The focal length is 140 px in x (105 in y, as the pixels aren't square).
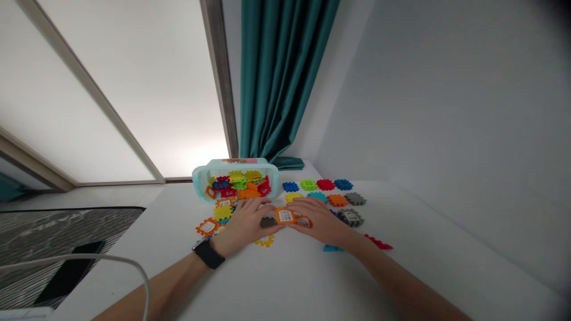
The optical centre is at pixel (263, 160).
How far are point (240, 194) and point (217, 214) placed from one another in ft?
0.33

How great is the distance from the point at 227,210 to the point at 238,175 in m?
0.16

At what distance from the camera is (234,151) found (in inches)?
43.85

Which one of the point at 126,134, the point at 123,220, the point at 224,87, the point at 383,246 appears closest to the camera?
the point at 383,246

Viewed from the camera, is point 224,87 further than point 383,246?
Yes

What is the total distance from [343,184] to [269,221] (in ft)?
1.11

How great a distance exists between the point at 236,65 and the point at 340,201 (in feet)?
3.19

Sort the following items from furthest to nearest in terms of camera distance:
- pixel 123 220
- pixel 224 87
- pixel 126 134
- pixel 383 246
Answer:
pixel 126 134 > pixel 224 87 > pixel 123 220 > pixel 383 246

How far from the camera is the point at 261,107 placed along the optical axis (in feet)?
2.51

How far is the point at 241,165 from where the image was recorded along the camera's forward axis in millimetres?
421

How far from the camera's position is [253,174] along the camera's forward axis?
526 mm

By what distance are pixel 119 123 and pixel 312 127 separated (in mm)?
1363

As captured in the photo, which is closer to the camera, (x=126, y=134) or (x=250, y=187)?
(x=250, y=187)

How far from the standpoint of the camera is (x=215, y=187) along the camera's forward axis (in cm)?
47.4

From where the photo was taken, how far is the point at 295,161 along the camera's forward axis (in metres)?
1.10

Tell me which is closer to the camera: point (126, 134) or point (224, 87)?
point (224, 87)

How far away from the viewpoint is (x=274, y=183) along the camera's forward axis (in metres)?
0.42

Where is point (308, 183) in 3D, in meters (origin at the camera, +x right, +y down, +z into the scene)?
(0.168, 0.115, 0.523)

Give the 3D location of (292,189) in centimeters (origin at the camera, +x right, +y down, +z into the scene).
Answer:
(10.3, 14.1, 50.6)

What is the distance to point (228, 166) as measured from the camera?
425 mm

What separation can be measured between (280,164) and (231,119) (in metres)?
0.57

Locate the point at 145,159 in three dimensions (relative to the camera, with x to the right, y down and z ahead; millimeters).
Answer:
(-1040, -5, 1220)

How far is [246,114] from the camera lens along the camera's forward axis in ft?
2.53
